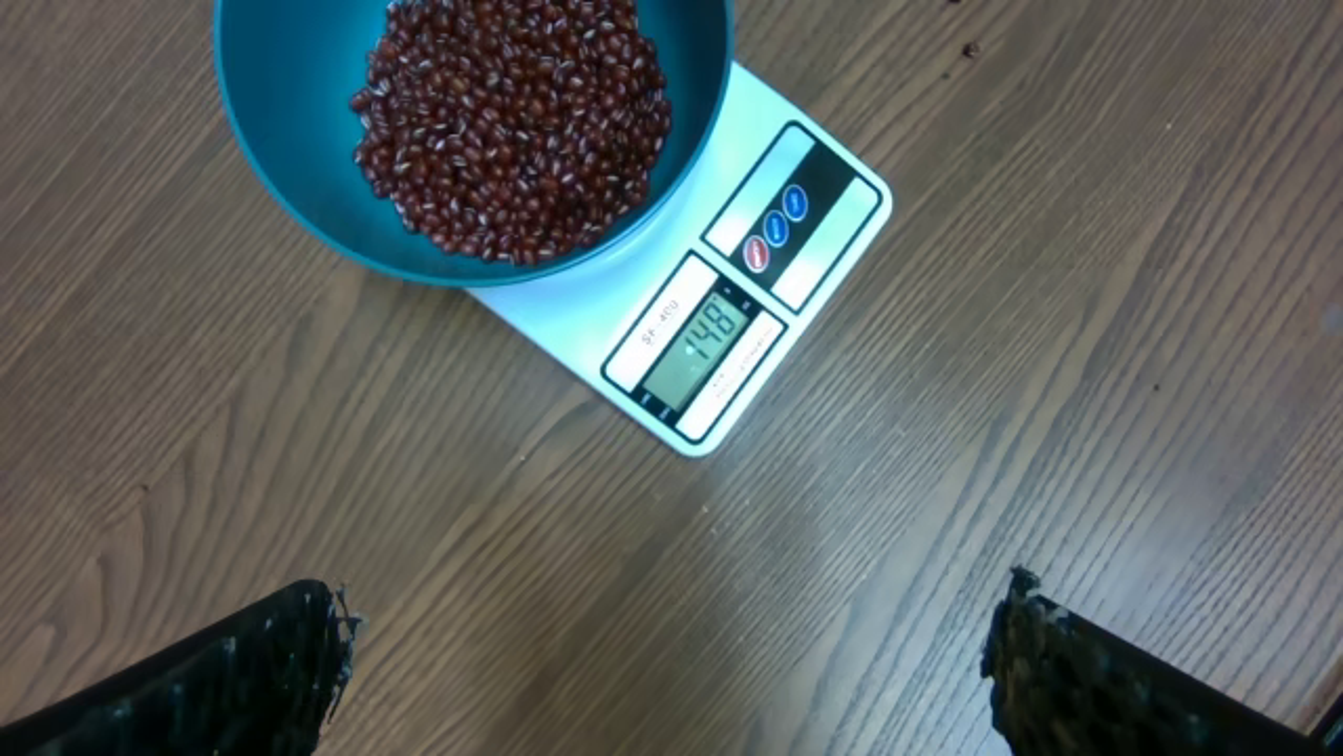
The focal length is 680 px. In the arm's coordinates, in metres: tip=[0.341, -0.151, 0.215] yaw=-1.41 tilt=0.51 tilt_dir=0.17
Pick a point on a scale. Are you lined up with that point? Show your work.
Scale: at (674, 322)
Spot straight below the gripper: (674, 478)
Offset right in the picture ≈ 0.000 m
Offset up in the picture ≈ 0.069 m
Picture right, in the arm's axes = (cos(yaw), sin(yaw)) = (cos(-1.41), sin(-1.41)) = (0.160, -0.987)
Picture up, in the arm's axes = (-sin(yaw), cos(yaw)) = (0.987, 0.160)
Move = offset right × picture right + offset up × picture up = 0.000 × (0.160, -0.987) + 0.069 × (0.987, 0.160) = (0.068, 0.011) m
Target = tip + move = (0.341, -0.151) + (0.068, 0.011) = (0.409, -0.140) m
Length of the move = √(0.068² + 0.011²) = 0.069 m
Lined up (within 0.02 m)? 0.069 ≥ 0.02, so no
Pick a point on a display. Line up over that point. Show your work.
Display: at (716, 326)
Spot straight below the gripper: (674, 478)
Offset right in the picture ≈ 0.018 m
Offset up in the picture ≈ 0.068 m
Picture right, in the arm's axes = (cos(yaw), sin(yaw)) = (cos(-1.41), sin(-1.41)) = (0.160, -0.987)
Picture up, in the arm's axes = (-sin(yaw), cos(yaw)) = (0.987, 0.160)
Move = offset right × picture right + offset up × picture up = 0.018 × (0.160, -0.987) + 0.068 × (0.987, 0.160) = (0.070, -0.007) m
Target = tip + move = (0.341, -0.151) + (0.070, -0.007) = (0.411, -0.158) m
Length of the move = √(0.070² + (-0.007)²) = 0.070 m
Lined up already (within 0.02 m)? 0.070 ≥ 0.02, so no
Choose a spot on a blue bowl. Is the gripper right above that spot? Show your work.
Blue bowl: at (290, 43)
Spot straight below the gripper: (674, 478)
Offset right in the picture ≈ -0.141 m
Offset up in the picture ≈ 0.162 m
Picture right, in the arm's axes = (cos(yaw), sin(yaw)) = (cos(-1.41), sin(-1.41)) = (0.160, -0.987)
Picture up, in the arm's axes = (-sin(yaw), cos(yaw)) = (0.987, 0.160)
Move = offset right × picture right + offset up × picture up = -0.141 × (0.160, -0.987) + 0.162 × (0.987, 0.160) = (0.137, 0.165) m
Target = tip + move = (0.341, -0.151) + (0.137, 0.165) = (0.478, 0.014) m
Length of the move = √(0.137² + 0.165²) = 0.214 m
Lined up (within 0.02 m)? 0.214 ≥ 0.02, so no
